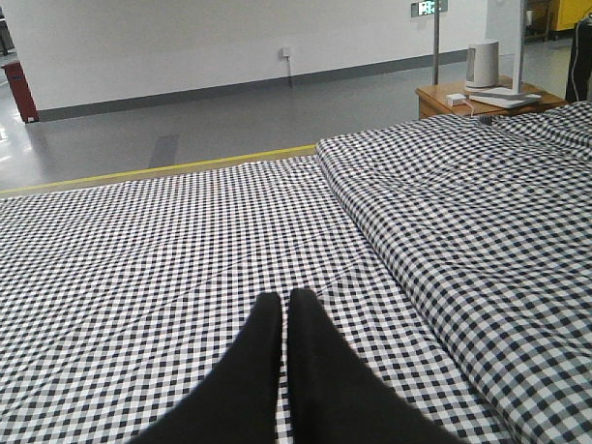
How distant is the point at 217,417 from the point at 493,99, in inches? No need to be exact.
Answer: Around 77 in.
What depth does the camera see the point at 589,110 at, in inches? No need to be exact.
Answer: Looks like 57 in.
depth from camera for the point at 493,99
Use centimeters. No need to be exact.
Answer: I'd estimate 180 cm.
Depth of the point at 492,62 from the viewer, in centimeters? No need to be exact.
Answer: Approximately 190 cm.
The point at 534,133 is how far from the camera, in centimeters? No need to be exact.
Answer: It's 134 cm away.
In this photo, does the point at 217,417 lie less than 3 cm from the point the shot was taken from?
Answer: no
